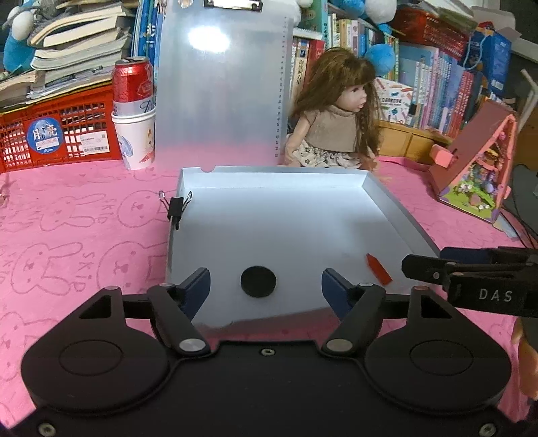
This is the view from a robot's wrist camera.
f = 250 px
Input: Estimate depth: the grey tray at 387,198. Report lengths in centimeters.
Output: It's roughly 35cm from the lens.
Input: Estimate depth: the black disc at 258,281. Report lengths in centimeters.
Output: It's roughly 23cm from the lens.
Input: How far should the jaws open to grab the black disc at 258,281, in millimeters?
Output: 34mm, roughly.
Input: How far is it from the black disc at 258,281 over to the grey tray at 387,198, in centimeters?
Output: 24cm
